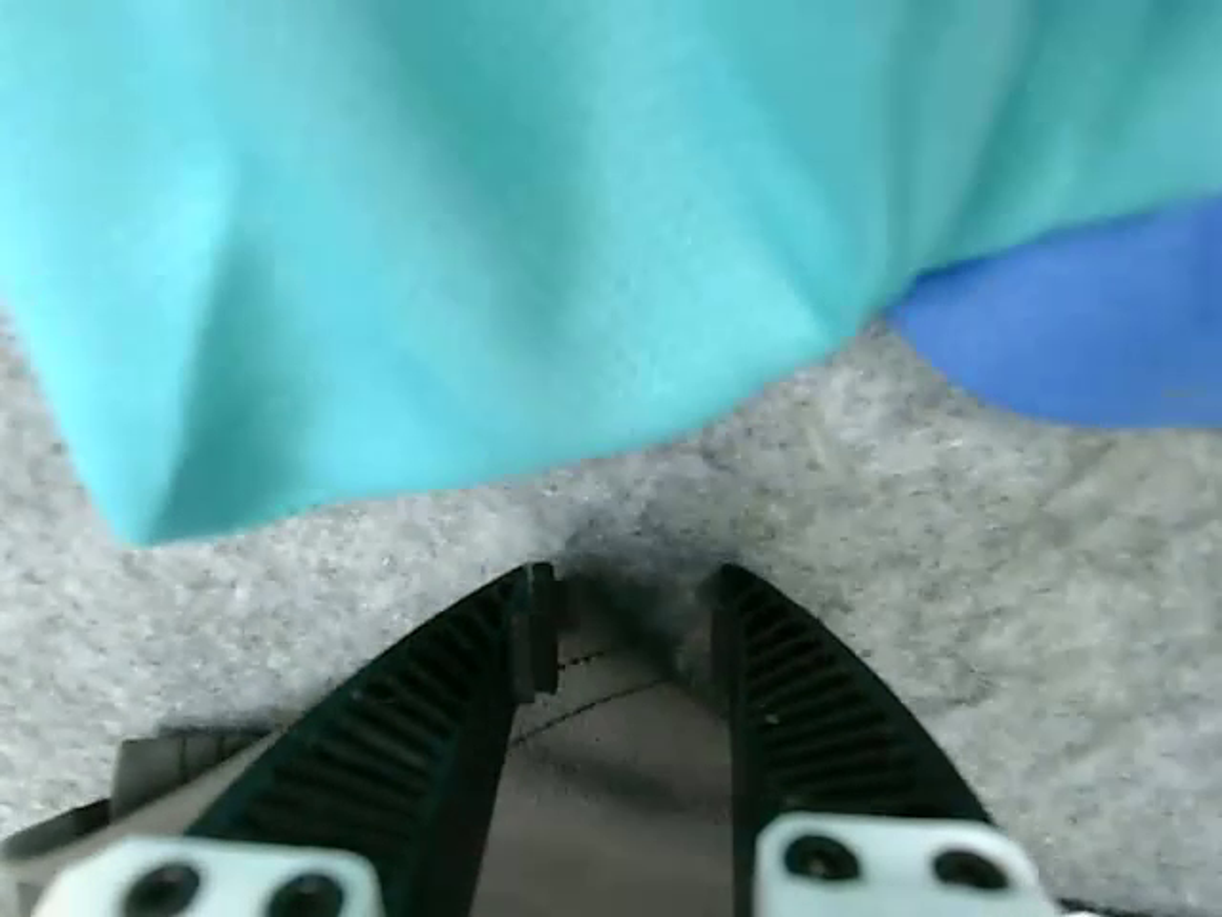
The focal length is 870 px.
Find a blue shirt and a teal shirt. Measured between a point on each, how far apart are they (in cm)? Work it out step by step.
Blue shirt: at (1070, 325), depth ≈ 9.7 cm
Teal shirt: at (476, 230), depth ≈ 9.4 cm
Offset across the image ≈ 6.7 cm
Depth offset = 9.7 − 9.4 = 0.3 cm
Distance = √(offset across the image² + depth offset²) = √(6.7² + 0.3²) = 6.7 cm
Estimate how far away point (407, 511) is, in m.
0.14
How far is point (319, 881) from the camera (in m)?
0.07
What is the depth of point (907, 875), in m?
0.07
